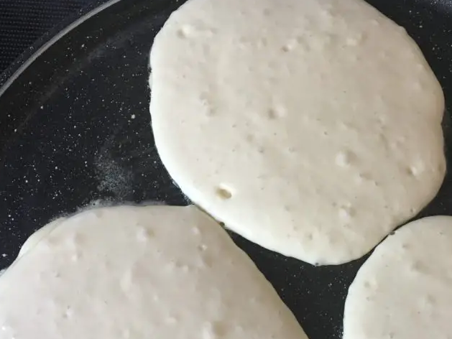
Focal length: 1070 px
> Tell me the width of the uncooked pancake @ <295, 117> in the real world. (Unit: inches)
4.4 in
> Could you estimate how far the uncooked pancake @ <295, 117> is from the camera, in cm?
38.4 cm
